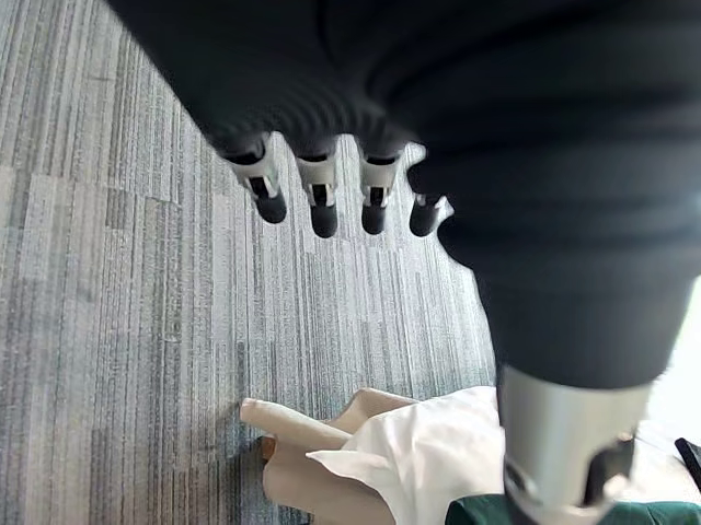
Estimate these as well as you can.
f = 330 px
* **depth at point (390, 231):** 104.5 cm
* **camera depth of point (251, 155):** 11.5 cm
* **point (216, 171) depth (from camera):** 70.4 cm
